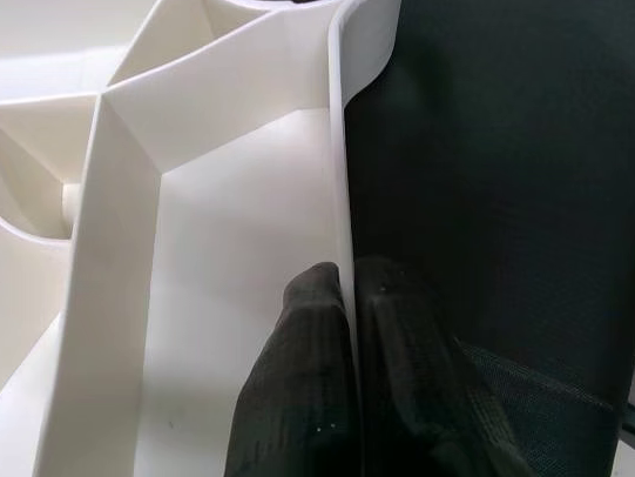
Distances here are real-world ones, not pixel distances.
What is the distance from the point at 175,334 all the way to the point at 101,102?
2.81 inches

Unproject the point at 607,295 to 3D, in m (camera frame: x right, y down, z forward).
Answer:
(0.078, 0.015, 0.128)

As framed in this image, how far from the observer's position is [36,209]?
153 millimetres

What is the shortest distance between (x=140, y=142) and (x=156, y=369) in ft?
0.242

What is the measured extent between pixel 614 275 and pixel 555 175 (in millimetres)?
34

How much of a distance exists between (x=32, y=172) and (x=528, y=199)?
0.159m

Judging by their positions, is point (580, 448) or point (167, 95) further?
point (167, 95)

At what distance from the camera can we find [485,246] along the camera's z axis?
0.139m

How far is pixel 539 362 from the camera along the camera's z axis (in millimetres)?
125

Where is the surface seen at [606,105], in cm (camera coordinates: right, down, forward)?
(9.2, -4.2, 15.3)

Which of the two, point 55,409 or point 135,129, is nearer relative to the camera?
point 55,409

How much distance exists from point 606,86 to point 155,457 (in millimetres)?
175

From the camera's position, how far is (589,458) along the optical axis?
11.4 cm

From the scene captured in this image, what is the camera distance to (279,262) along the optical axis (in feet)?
0.458

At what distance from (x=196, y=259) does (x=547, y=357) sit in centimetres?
10.3

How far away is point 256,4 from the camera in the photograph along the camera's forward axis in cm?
13.7

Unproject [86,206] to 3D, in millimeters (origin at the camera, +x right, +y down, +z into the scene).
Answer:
(-62, -9, 125)

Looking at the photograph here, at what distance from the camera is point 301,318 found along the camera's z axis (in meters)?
0.068

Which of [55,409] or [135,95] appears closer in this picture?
[55,409]

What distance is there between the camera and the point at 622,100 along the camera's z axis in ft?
0.503

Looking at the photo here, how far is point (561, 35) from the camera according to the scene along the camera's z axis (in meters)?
0.167
